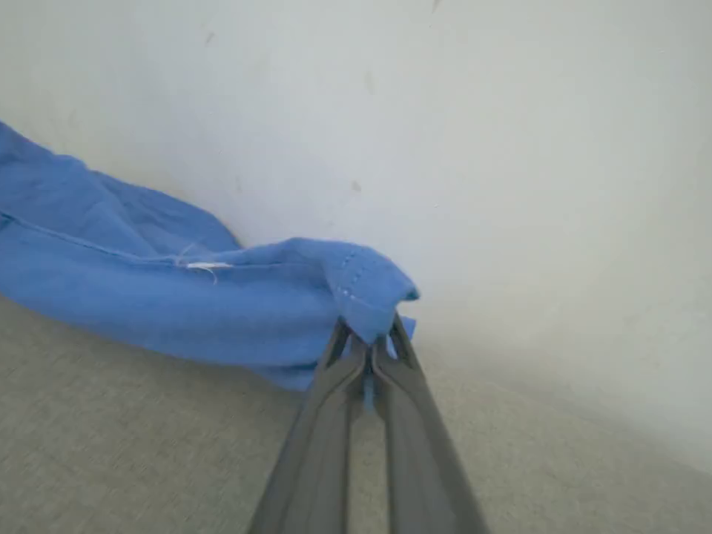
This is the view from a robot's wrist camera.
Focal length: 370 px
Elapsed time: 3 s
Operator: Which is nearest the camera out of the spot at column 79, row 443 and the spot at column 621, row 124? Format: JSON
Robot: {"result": "spot at column 79, row 443"}
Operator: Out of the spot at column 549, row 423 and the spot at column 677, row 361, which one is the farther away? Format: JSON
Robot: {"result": "spot at column 677, row 361"}
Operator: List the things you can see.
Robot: Gripper, blue fabric, pale wall, grey-brown surface
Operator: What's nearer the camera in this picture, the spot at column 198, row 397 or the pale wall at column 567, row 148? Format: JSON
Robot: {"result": "spot at column 198, row 397"}
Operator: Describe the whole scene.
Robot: A robot gripper reaches in from the bottom of the view, with its tips at a piece of blue fabric. The fabric stretches off to the left over a plain grey-brown surface. Behind it is a pale wall with a few small marks.
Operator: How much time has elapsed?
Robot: 3 s
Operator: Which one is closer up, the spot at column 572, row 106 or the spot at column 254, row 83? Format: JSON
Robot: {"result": "spot at column 572, row 106"}
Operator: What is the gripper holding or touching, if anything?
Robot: A piece of blue fabric
